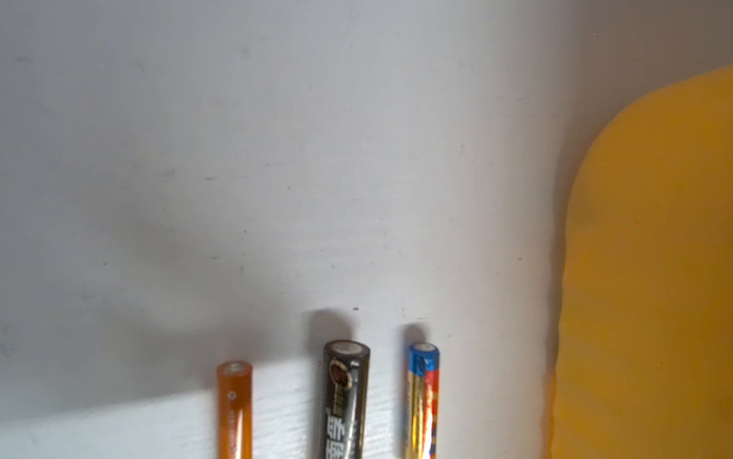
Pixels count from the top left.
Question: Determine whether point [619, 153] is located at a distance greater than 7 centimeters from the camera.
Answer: Yes.

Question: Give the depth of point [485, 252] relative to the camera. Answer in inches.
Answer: Depth: 5.4 inches.

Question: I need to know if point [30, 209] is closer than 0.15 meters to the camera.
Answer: Yes.

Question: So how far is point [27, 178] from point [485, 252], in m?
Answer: 0.132 meters

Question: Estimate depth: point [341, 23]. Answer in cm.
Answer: About 11.4 centimeters from the camera.

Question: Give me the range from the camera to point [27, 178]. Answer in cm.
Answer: Somewhere near 8.9 centimeters.

